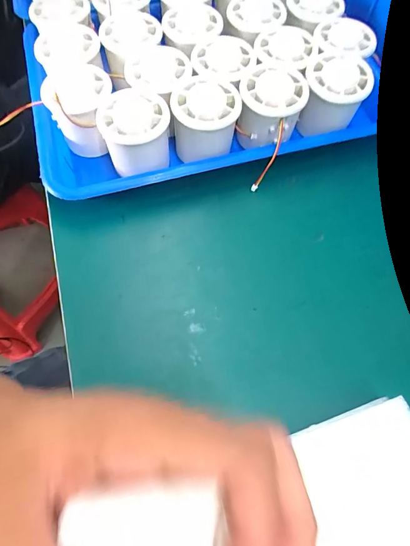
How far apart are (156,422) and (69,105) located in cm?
26.4

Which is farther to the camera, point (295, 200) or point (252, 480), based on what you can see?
point (295, 200)

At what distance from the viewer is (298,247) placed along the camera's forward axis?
0.32m

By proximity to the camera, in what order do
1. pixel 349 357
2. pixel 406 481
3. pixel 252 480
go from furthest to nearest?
1. pixel 349 357
2. pixel 406 481
3. pixel 252 480

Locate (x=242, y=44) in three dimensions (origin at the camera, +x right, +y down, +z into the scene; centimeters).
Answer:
(3.4, -20.7, 33.2)

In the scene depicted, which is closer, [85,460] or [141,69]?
[85,460]

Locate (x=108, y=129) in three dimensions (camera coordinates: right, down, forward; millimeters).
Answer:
(-74, -110, 281)

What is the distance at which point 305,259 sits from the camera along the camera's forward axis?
1.025 feet

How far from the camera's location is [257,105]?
0.977 ft

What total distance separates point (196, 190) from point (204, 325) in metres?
0.13

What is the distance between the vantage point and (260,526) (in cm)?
11.2

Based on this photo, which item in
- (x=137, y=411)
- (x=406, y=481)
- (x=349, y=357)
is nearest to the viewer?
(x=137, y=411)

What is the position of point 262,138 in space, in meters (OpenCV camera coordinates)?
(0.050, -0.118, 0.324)

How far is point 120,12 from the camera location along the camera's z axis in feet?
1.12

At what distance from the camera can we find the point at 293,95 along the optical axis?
0.986 feet

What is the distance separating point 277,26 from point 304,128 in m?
0.10

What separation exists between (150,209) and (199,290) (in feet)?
0.30

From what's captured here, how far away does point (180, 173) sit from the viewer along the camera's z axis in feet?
1.01

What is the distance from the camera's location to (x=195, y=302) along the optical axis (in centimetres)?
28.3

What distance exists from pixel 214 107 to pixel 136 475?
26.1 centimetres

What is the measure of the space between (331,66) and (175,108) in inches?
5.61

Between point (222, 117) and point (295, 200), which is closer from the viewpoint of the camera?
point (222, 117)

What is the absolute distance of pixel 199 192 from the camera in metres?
0.33
